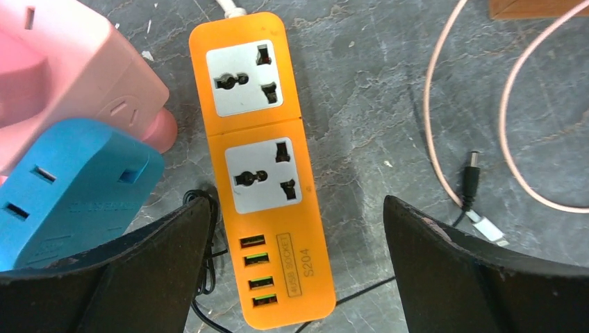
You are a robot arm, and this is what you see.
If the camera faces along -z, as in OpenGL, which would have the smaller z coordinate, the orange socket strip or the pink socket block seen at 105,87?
the orange socket strip
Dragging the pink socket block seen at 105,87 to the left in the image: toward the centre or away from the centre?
away from the centre
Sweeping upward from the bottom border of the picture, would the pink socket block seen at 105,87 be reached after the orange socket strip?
yes
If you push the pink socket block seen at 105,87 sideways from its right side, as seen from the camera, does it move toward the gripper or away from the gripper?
away from the gripper
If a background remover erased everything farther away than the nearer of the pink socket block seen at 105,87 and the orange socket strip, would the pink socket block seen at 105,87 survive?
yes
